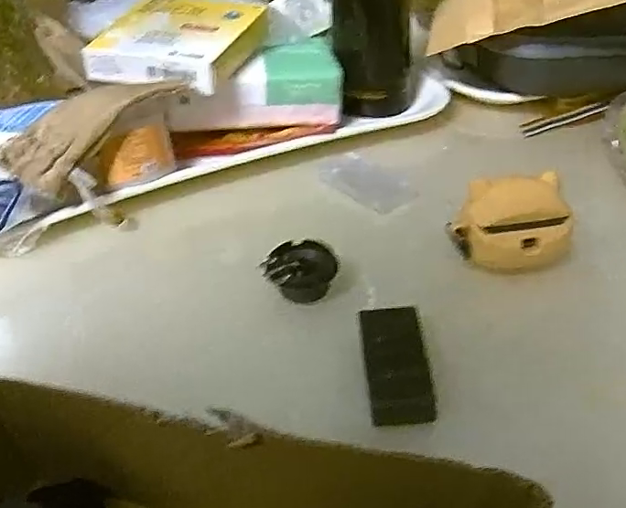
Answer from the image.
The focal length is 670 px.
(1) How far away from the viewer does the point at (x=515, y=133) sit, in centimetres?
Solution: I'd estimate 55cm.
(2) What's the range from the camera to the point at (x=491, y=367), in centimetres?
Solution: About 35cm from the camera.
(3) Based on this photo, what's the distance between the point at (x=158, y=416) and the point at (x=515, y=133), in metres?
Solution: Close to 0.41m.
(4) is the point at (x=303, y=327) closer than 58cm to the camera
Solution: yes
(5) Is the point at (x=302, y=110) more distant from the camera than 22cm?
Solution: yes
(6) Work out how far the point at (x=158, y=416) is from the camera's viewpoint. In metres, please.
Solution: Looks like 0.24m.
